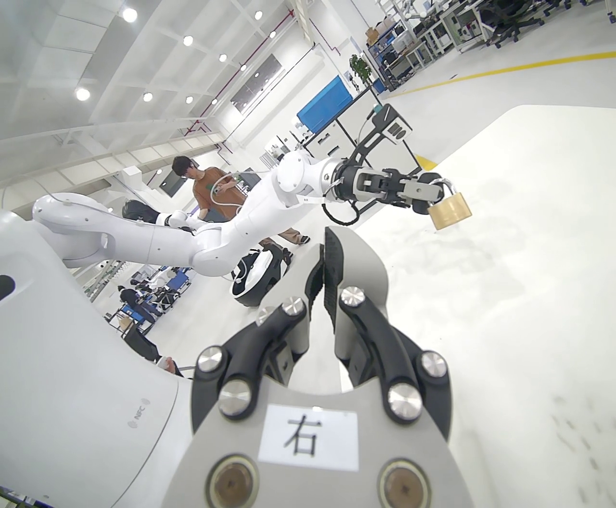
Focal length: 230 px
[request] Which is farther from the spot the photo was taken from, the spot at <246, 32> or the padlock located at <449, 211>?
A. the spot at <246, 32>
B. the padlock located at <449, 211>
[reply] A
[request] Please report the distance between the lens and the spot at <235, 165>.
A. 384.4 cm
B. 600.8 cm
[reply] B
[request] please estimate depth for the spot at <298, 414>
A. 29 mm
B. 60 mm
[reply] B
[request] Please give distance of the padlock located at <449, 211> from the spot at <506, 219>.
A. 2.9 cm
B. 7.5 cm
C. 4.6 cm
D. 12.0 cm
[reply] D
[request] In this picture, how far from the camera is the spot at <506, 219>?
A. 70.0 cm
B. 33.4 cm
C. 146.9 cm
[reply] B
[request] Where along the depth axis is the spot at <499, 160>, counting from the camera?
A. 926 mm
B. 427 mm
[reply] B
